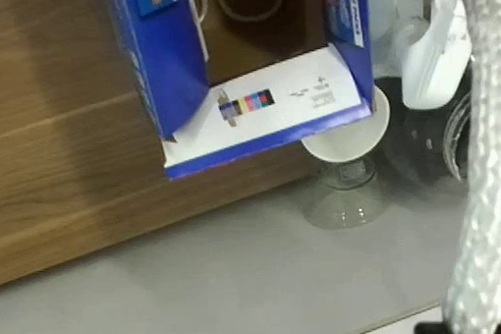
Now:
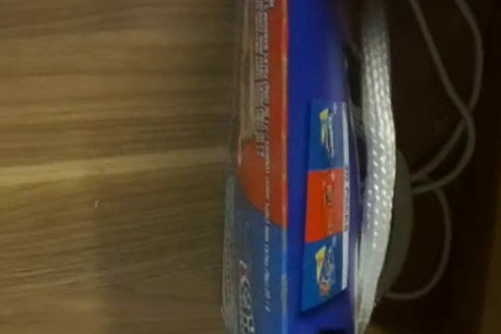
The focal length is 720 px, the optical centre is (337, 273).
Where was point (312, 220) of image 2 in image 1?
out of view
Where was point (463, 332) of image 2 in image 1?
[298, 30]
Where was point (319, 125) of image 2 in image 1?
out of view
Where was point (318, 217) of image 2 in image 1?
out of view
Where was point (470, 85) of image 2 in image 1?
out of view
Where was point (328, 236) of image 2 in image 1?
out of view
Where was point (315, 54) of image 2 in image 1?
out of view
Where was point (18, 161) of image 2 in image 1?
out of view
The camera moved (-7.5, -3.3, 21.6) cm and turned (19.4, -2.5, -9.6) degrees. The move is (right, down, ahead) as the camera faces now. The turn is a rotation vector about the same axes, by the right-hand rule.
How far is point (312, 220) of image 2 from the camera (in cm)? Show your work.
In image 1: out of view, so can't triangulate
Depth ≈ 27.4 cm
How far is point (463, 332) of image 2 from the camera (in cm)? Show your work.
In image 1: (298, 30)
Lens distortion: small
Corrected for the turn = (298, 30) rotated by (-19.4, 2.5, 9.6) degrees = (350, 281)
Parallax in x = 350 - 463 = -113 px
Pixels from centre = 350 - 337 = 13 px
Depth = (focal length × move right - pixels from centre × move ahead) / parallax = (720 × (-7.5) - 13 × 21.6) / (-113) = (-5400 - 280.8) / (-113) = -5680.8 / (-113) = 50.3 cm
